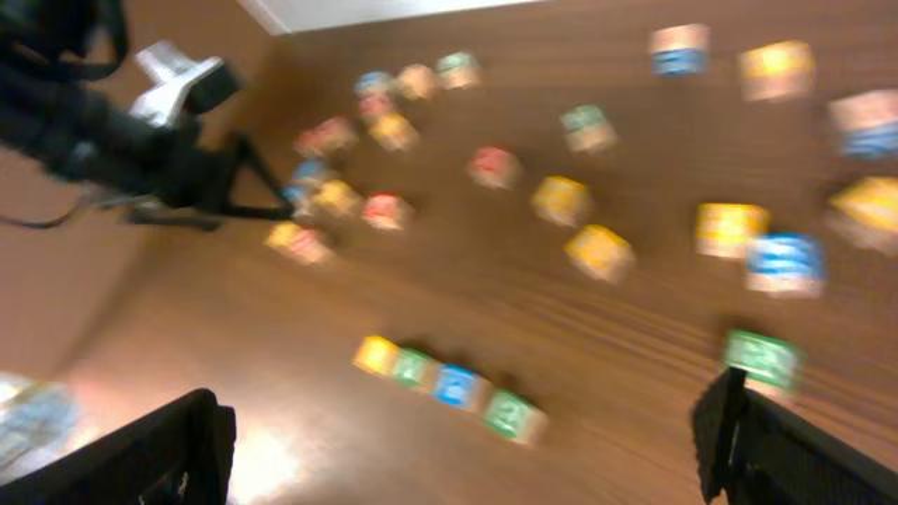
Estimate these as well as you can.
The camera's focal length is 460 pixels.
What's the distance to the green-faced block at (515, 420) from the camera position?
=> 14.7 inches.
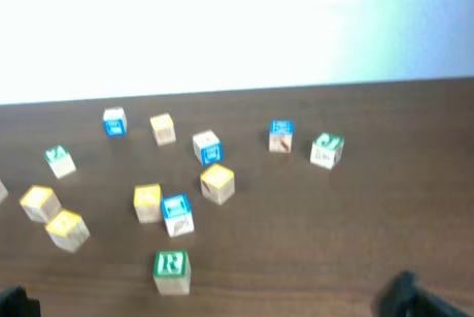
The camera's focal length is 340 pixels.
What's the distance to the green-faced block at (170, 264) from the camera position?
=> 12.6 inches.
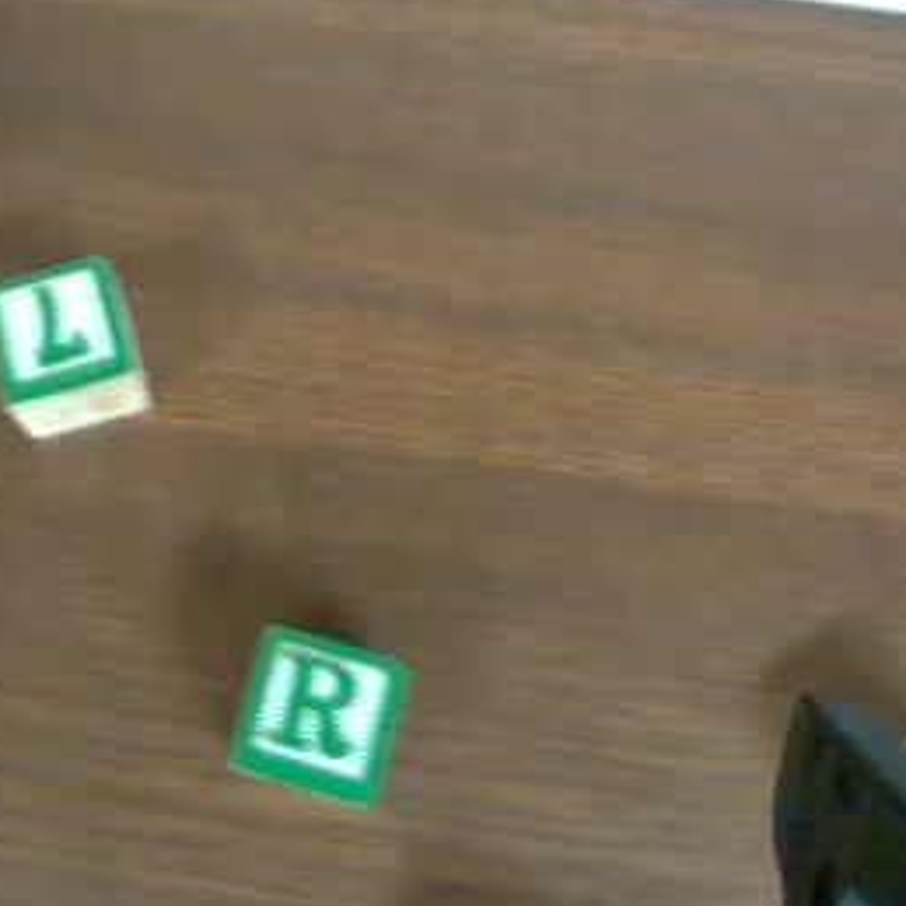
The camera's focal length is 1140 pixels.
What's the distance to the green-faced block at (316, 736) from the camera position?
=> 9.2 inches.
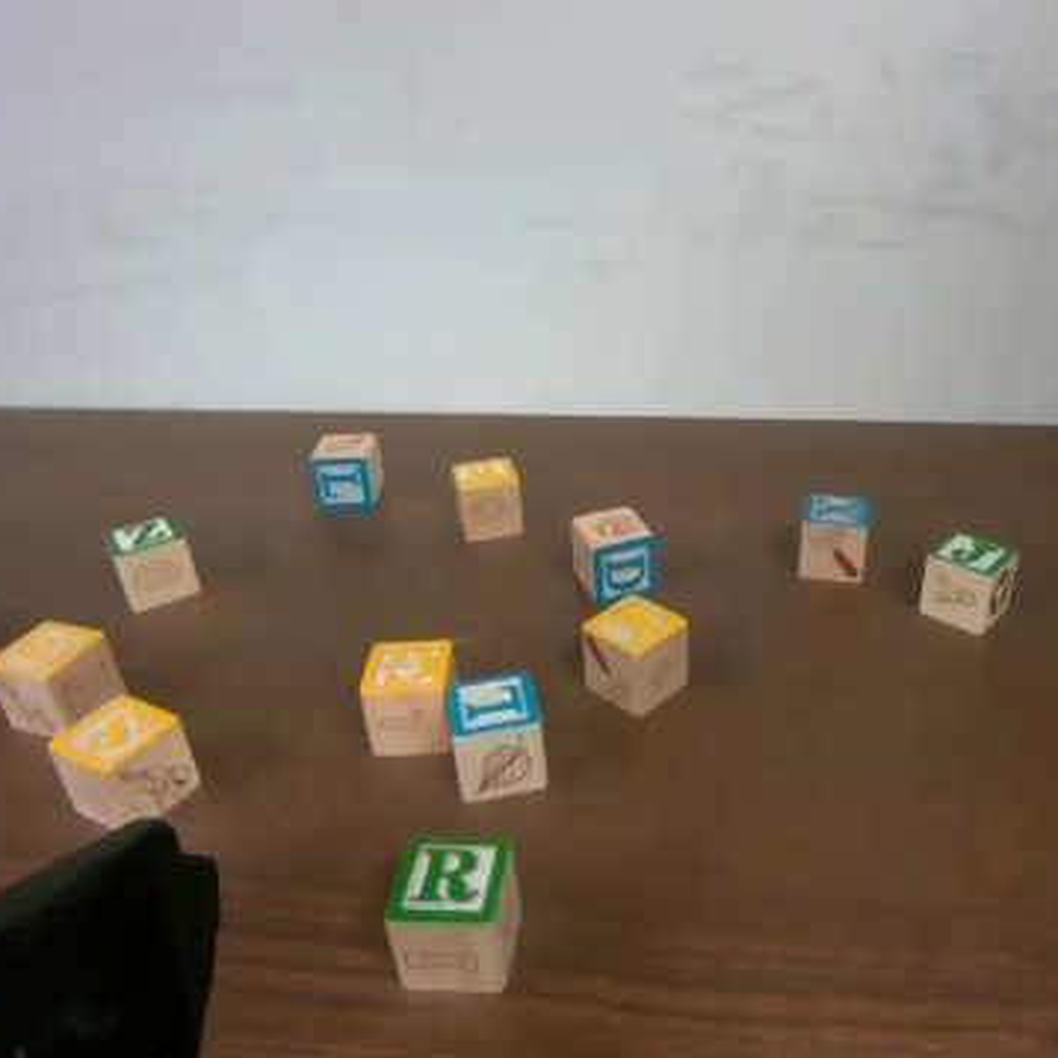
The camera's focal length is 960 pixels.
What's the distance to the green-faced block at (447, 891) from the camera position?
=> 10.5 inches.
